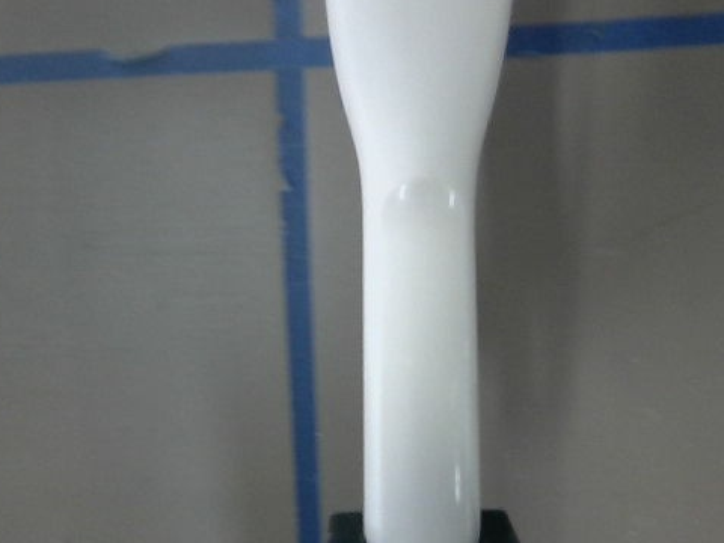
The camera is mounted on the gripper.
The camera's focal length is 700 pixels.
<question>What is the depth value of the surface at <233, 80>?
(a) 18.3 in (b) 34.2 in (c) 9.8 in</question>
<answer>c</answer>
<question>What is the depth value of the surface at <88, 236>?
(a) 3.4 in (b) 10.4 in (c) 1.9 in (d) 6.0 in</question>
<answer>b</answer>
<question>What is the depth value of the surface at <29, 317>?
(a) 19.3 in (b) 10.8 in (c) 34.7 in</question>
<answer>b</answer>
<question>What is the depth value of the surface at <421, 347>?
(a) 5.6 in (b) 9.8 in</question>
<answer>a</answer>
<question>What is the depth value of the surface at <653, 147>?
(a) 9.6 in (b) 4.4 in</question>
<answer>a</answer>
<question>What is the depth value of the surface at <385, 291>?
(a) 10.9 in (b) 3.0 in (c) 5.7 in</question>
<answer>c</answer>
